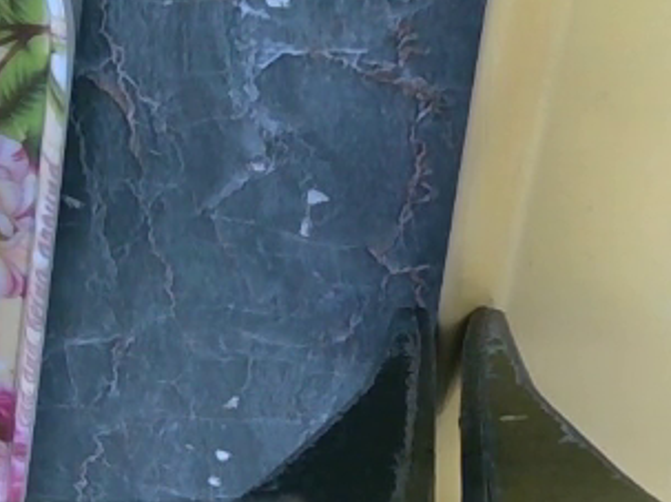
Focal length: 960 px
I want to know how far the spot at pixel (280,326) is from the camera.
166 millimetres

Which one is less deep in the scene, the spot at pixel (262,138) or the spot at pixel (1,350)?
The spot at pixel (262,138)

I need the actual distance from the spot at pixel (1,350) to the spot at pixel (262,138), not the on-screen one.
70 millimetres

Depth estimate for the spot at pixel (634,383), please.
148 millimetres

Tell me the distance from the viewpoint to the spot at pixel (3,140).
160 millimetres

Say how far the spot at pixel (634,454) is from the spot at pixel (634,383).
15 millimetres

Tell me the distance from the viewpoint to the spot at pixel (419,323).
137 millimetres

